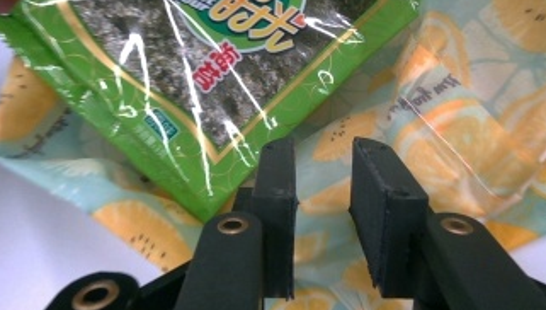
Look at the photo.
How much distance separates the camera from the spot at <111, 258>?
Depth: 0.173 m.
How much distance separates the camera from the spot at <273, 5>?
Depth: 0.154 m.
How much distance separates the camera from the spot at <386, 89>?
Depth: 0.174 m.
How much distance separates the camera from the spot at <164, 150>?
Depth: 0.147 m.
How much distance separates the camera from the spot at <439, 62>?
Depth: 0.135 m.
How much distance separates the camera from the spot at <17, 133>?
Depth: 0.150 m.
